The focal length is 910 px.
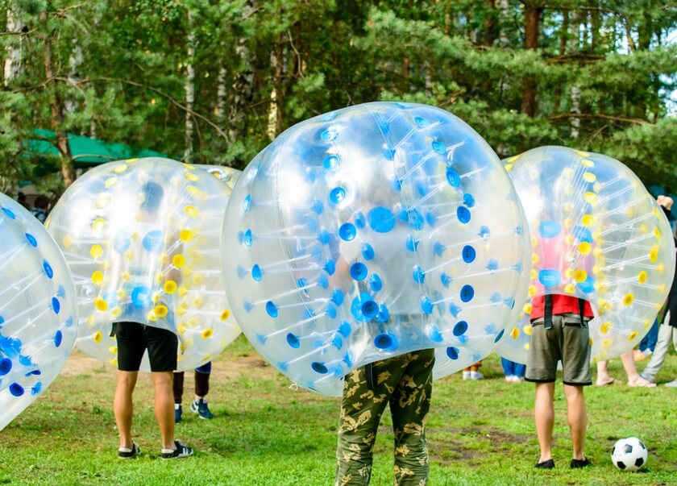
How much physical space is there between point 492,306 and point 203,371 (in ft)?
14.4

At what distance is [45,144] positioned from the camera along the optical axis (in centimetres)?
1267

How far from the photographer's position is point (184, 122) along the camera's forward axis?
14875mm

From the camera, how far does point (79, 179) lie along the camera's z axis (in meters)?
6.29

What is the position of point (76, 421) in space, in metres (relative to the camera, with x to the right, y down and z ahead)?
(-2.23, 1.52, 7.72)

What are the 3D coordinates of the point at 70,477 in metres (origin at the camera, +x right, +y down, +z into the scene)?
(-1.68, 1.47, 5.69)

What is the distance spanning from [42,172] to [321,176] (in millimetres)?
9359

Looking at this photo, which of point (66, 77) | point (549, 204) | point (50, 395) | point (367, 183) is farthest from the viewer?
point (66, 77)

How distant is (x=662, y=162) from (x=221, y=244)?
10.1 meters

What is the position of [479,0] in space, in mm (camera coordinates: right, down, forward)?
(2423, -4180, 15641)

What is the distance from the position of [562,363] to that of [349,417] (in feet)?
7.14

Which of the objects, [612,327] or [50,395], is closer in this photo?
[612,327]

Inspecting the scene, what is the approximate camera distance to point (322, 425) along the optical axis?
308 inches

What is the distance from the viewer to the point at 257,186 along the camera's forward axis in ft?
13.9

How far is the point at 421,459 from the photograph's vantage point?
4441mm

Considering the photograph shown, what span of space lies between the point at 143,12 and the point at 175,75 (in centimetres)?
166

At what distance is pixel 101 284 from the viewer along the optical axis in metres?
5.80

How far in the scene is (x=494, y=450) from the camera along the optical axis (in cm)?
686

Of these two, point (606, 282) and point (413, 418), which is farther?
point (606, 282)

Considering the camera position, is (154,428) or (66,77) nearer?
(154,428)

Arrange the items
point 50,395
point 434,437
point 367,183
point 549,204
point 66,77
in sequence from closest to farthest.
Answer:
point 367,183, point 549,204, point 434,437, point 50,395, point 66,77

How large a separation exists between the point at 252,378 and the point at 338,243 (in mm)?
7333

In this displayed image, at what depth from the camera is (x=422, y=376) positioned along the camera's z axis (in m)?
4.38
